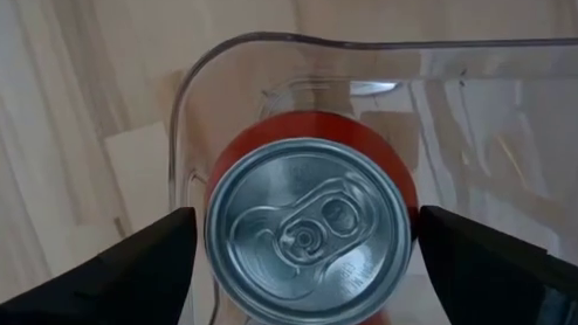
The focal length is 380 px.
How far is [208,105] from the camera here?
22.5cm

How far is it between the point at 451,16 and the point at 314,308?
0.574 feet

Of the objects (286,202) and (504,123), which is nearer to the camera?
(286,202)

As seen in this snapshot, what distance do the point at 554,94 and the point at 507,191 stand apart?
57 mm

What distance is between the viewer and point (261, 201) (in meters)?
0.100

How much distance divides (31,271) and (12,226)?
0.115 ft

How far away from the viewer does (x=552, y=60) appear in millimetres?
205

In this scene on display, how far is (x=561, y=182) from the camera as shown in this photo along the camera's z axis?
0.217 meters

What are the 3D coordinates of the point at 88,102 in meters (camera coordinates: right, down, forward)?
(-0.127, -0.038, 0.231)

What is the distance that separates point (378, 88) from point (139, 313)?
0.179 m

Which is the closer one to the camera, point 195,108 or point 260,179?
point 260,179

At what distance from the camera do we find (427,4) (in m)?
0.205

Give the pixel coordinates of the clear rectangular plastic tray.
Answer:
(241,45)

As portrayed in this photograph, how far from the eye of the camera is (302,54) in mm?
215

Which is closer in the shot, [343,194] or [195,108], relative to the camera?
[343,194]

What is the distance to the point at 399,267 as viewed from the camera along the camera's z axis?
9.8cm

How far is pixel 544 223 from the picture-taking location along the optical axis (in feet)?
0.727

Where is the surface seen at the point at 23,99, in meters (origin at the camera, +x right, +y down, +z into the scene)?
(-0.172, -0.041, 0.235)
